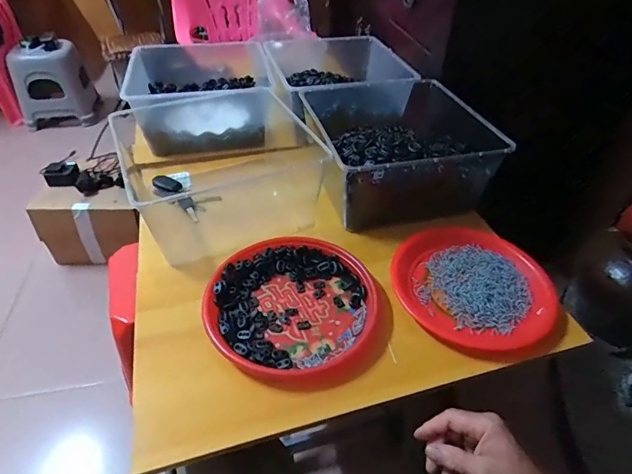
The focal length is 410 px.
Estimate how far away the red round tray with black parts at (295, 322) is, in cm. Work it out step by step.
Endpoints: (201, 312), (390, 312)
Actual span ≈ 26.6 cm
Span in pixels = 390 - 201 = 189 px
Distance from the camera = focal length * actual span / span in pixels = 410 * 26.6 / 189 = 57.7 cm
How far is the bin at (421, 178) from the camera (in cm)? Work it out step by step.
Endpoints: (326, 144), (516, 145)
Actual span ≈ 36.7 cm
Span in pixels = sqrt((516 - 326)^2 + (145 - 144)^2) = 190 px
Distance from the camera = focal length * actual span / span in pixels = 410 * 36.7 / 190 = 79.2 cm
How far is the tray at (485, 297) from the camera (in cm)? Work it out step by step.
Endpoints: (393, 289), (555, 290)
Actual span ≈ 24.4 cm
Span in pixels = sqrt((555 - 393)^2 + (290 - 289)^2) = 162 px
Distance from the camera = focal length * actual span / span in pixels = 410 * 24.4 / 162 = 61.8 cm
